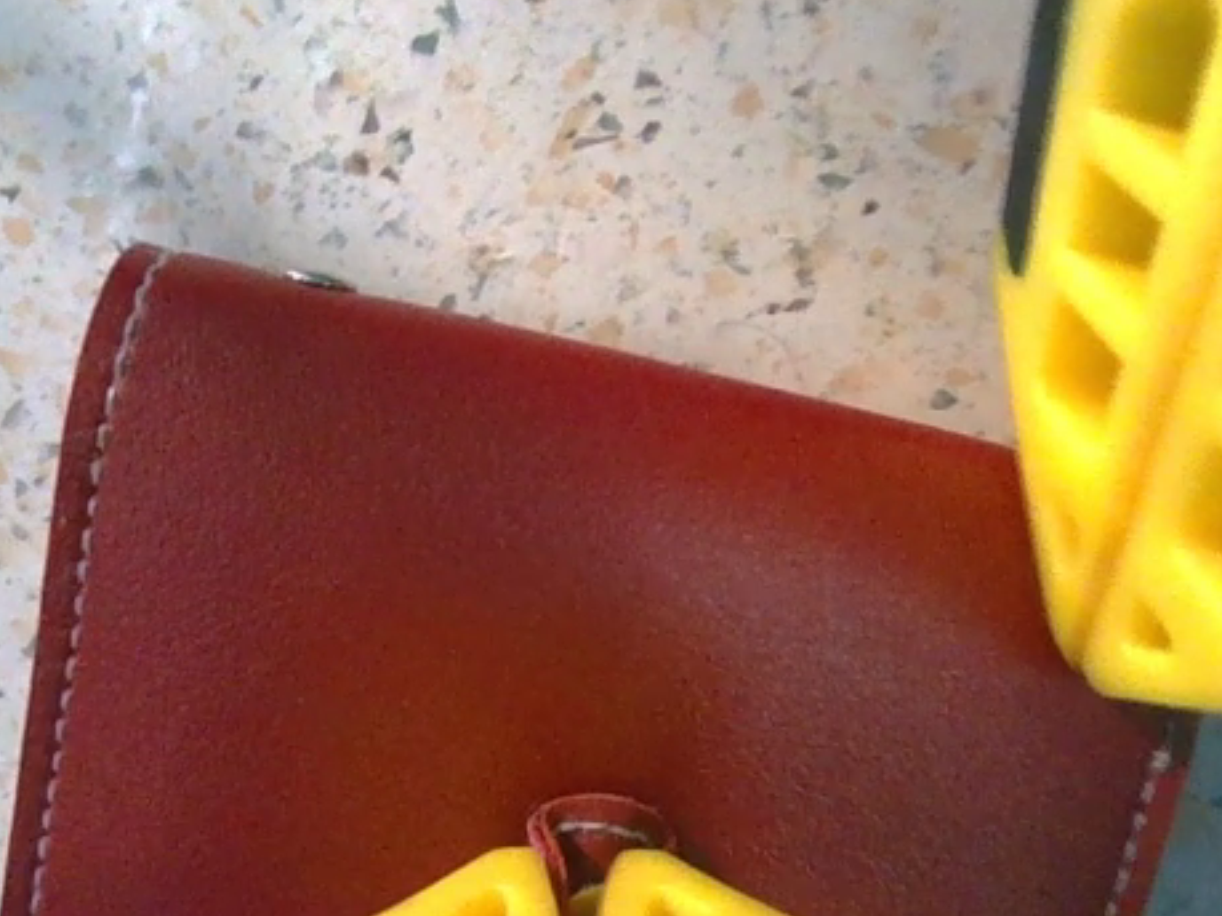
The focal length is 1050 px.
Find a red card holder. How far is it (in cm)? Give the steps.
Location: (406, 571)
Opposite edges: (41, 629), (1155, 852)
Apparent span = √((1155 - 41)² + (852 - 629)²) = 1136 px
Physical span ≈ 10.5 cm
Distance from the camera = focal length × physical span / apparent span = 1050 × 10.5 / 1136 = 9.7 cm
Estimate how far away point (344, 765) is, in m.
0.096
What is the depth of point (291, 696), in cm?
9.6
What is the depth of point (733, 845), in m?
0.096
